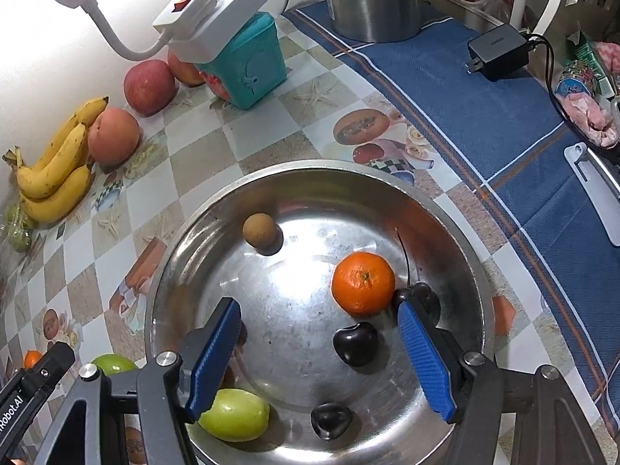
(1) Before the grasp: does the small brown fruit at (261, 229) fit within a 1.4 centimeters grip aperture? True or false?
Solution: False.
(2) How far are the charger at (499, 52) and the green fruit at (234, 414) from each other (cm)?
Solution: 38.7 centimeters.
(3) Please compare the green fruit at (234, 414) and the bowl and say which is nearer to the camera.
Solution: The green fruit.
